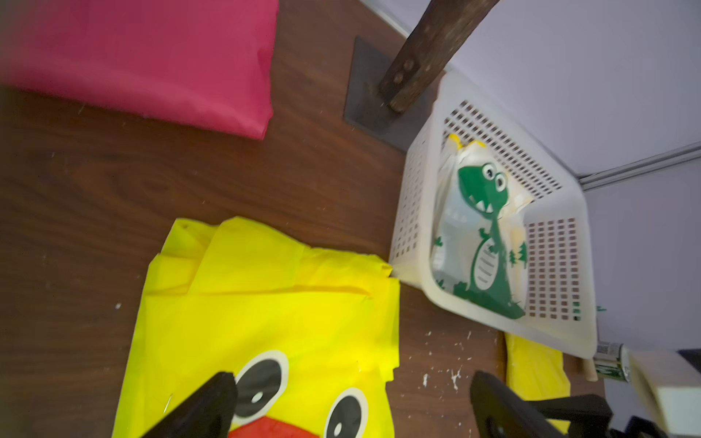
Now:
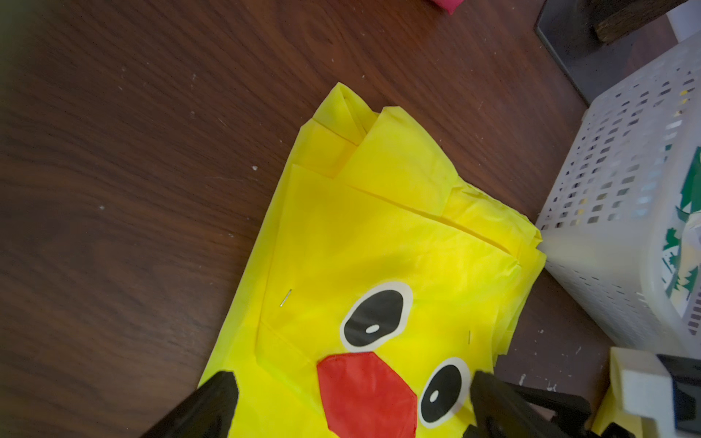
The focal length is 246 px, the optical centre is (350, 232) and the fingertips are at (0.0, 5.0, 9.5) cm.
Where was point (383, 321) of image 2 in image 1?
[266, 386]
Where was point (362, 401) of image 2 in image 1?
out of view
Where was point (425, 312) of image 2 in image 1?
[303, 364]
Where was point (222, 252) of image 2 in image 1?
[100, 386]
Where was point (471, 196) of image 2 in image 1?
[318, 259]
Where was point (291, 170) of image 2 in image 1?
[145, 300]
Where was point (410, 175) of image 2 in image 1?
[256, 265]
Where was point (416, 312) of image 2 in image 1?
[295, 368]
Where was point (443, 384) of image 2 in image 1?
[344, 416]
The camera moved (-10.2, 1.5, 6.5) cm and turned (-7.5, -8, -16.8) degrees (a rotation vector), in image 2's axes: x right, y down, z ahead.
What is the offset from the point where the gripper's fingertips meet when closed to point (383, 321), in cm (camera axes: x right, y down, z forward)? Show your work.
In image 1: (266, 386)
Lens distortion: small
Without the rotation = (266, 386) rotated by (7.5, 8, 16.8) degrees = (275, 317)
Disparity in x = 275 - 383 = -108 px
Pixels from centre = 275 - 350 = -75 px
Depth = (focal length · move right - pixels from centre · move ahead) / disparity = (246 · (-10.2) - (-75) · 6.5) / (-108) = (-2509.2 - (-487.5)) / (-108) = -2021.7 / (-108) = 18.7 cm
Right of the camera ≈ 2.6 cm
Down from the camera ≈ 6.3 cm
From the fingertips = (right, down, depth) - fingertips = (2.6, 6.3, 18.7) - (0.0, 5.0, 9.5) = (2.6, 1.3, 9.2) cm
Is that point where the fingertips would close? no
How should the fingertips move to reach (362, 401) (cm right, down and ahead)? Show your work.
In image 1: out of view, so can't triangulate
Depth by eye ≈ 18.3 cm
Right of the camera ≈ 0.9 cm
Down from the camera ≈ 11.8 cm
From the fingertips = (right, down, depth) - fingertips = (0.9, 11.8, 18.3) - (0.0, 5.0, 9.5) = (0.9, 6.8, 8.8) cm
Is that point where the fingertips would close? no
